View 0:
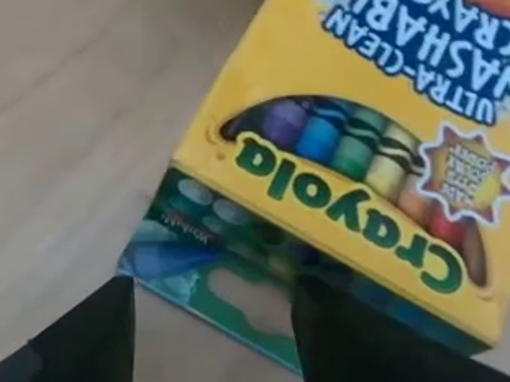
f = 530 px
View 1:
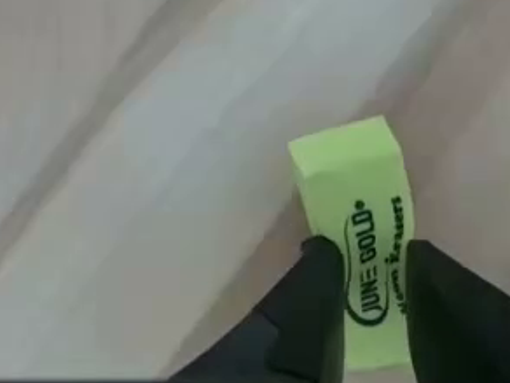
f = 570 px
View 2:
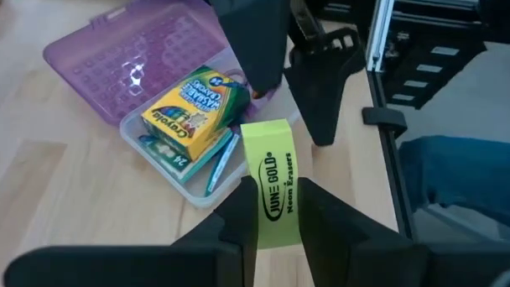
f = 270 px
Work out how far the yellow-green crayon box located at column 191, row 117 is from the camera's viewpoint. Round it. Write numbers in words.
Twenty-eight centimetres.
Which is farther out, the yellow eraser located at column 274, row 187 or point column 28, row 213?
Point column 28, row 213.
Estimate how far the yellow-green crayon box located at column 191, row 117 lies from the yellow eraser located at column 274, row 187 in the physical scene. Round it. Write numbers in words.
Twenty centimetres.
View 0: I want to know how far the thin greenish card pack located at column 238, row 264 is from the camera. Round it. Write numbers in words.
Twelve centimetres.
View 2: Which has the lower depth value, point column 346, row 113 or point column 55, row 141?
Point column 55, row 141.
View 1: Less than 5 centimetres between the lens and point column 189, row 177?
No.
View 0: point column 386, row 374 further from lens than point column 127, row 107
No.
